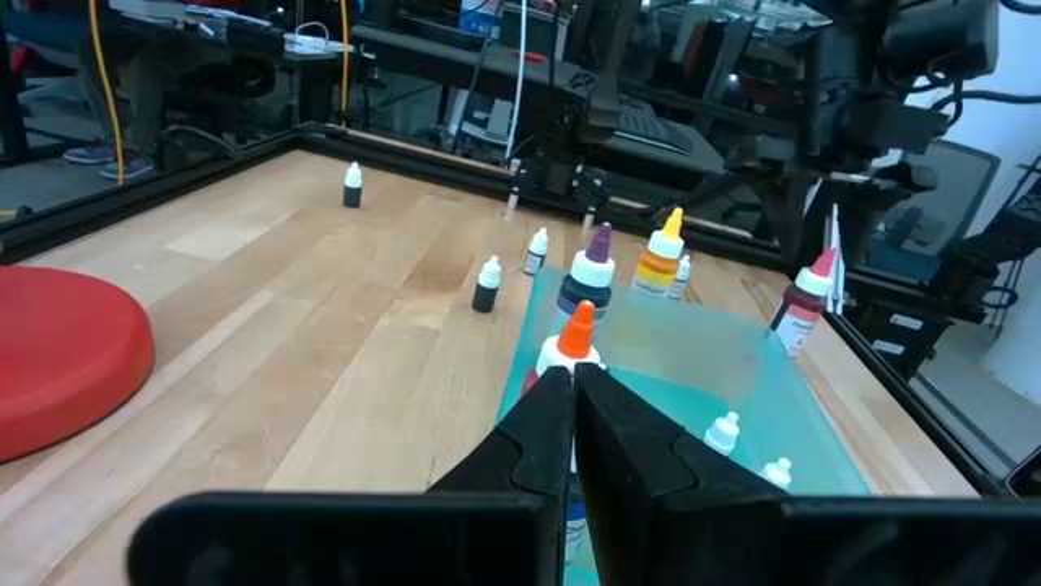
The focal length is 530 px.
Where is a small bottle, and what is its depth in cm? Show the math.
Pixel: (804, 300)
Opposite edges: (786, 289), (823, 308)
Size in the image = sqrt((823 - 786)^2 + (308 - 289)^2) = 42 px
Real size ≈ 3.4 cm
Distance from the camera = focal length * real size / size in the image = 530 * 3.4 / 42 = 42.9 cm
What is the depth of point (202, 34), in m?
1.611
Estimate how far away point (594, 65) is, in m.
0.694
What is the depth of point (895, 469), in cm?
39.9
